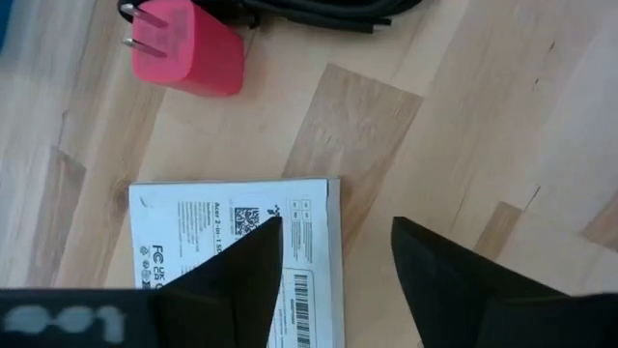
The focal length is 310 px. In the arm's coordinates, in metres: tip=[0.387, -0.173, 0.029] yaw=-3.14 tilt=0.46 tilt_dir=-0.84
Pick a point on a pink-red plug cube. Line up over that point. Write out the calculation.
Pink-red plug cube: pixel (188, 48)
Going straight down, the gripper lands at: (355, 221)
Gap right in the image ≈ -0.059 m
Gap up in the image ≈ 0.070 m
Image right, in the arm's axes = (cos(yaw), sin(yaw)) = (cos(-3.14), sin(-3.14)) = (-1.000, -0.002)
Image up, in the arm's axes = (-sin(yaw), cos(yaw)) = (0.002, -1.000)
Move = gap right × image right + gap up × image up = -0.059 × (-1.000, -0.002) + 0.070 × (0.002, -1.000) = (0.059, -0.070) m
New position = tip + move = (0.387, -0.173) + (0.059, -0.070) = (0.446, -0.243) m
Length of the move = √(0.059² + (-0.070)²) = 0.092 m
Lined up to begin with (within 0.02 m)? 0.092 ≥ 0.02, so no
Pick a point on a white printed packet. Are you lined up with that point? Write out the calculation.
White printed packet: pixel (209, 227)
Going straight down, the gripper lands at: (355, 221)
Gap right in the image ≈ -0.067 m
Gap up in the image ≈ -0.004 m
Image right, in the arm's axes = (cos(yaw), sin(yaw)) = (cos(-3.14), sin(-3.14)) = (-1.000, -0.002)
Image up, in the arm's axes = (-sin(yaw), cos(yaw)) = (0.002, -1.000)
Move = gap right × image right + gap up × image up = -0.067 × (-1.000, -0.002) + (-0.004) × (0.002, -1.000) = (0.067, 0.004) m
New position = tip + move = (0.387, -0.173) + (0.067, 0.004) = (0.454, -0.169) m
Length of the move = √(0.067² + 0.004²) = 0.067 m
Lined up (within 0.02 m)? 0.067 ≥ 0.02, so no
